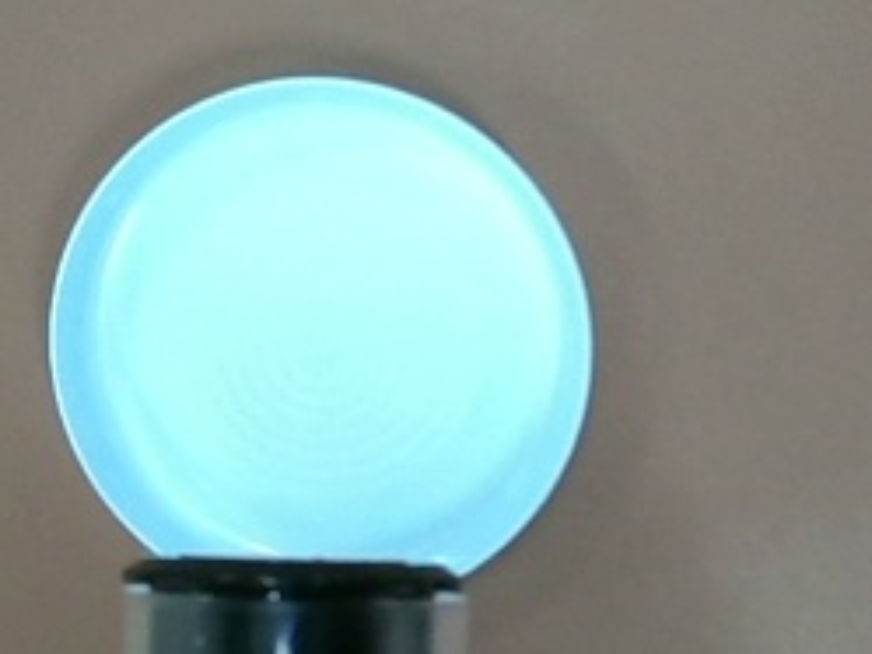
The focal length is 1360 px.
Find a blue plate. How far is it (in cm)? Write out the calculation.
Location: (320, 309)
Edges: (55, 305), (590, 336)
Size in pixels = √((590 − 55)² + (336 − 305)²) = 536 px
True size ≈ 18.5 cm
Distance = focal length × true size / size in pixels = 1360 × 18.5 / 536 = 46.9 cm
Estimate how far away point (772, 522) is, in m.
0.490
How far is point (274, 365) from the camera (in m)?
0.484
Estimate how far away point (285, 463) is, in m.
0.492
